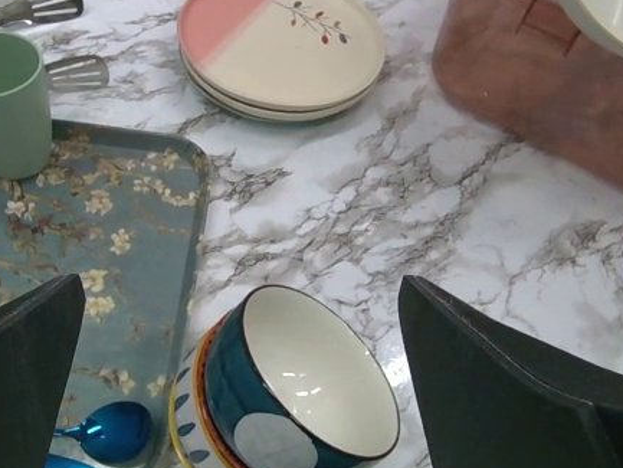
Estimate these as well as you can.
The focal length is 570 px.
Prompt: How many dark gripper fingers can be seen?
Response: Two

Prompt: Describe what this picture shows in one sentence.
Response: Two dark gripper fingers reach over a marble-patterned surface holding stacked bowls, a stack of plates, a floral tray, a green mug, a shiny blue spoon and a reddish-brown container.

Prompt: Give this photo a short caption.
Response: Tableware on a marble-patterned surface

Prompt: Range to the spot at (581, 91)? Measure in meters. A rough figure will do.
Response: 0.52

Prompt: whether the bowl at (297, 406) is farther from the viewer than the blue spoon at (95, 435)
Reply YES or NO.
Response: NO

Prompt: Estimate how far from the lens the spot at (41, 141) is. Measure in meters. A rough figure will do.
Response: 0.45

